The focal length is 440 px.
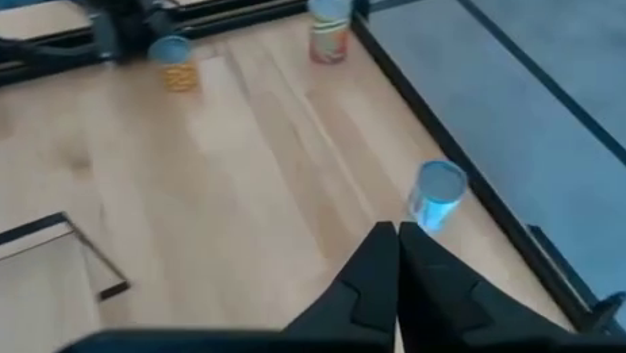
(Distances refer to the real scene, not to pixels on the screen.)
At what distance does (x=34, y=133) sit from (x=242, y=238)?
36.0 cm

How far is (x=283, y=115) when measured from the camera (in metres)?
0.707

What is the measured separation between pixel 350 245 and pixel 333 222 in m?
0.041

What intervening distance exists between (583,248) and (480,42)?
113.2 centimetres

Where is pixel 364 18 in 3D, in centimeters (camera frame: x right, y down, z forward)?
(10.0, -30.3, 83.2)

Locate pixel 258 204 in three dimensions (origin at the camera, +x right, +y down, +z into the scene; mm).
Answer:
(-73, 39, 617)

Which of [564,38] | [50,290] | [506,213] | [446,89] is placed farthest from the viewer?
[564,38]

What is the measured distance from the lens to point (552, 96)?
1.943m

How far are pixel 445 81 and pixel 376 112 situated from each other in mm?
1403

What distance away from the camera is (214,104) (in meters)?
0.717

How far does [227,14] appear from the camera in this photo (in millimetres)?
828

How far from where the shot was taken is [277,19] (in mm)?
839

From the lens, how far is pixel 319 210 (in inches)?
24.11

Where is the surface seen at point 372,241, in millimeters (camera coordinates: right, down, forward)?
(13, 14, 94)

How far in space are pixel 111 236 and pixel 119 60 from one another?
1.064 feet

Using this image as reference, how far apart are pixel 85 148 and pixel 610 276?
1649mm

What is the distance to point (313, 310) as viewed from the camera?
0.064m

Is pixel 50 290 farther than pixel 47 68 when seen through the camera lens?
No

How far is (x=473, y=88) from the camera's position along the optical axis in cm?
196.1

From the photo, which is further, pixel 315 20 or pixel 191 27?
pixel 191 27

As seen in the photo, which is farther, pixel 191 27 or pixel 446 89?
pixel 446 89

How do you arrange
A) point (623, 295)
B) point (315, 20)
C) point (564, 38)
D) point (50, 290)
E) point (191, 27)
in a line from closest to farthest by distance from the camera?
point (50, 290) → point (623, 295) → point (315, 20) → point (191, 27) → point (564, 38)

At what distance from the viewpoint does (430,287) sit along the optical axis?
73 mm
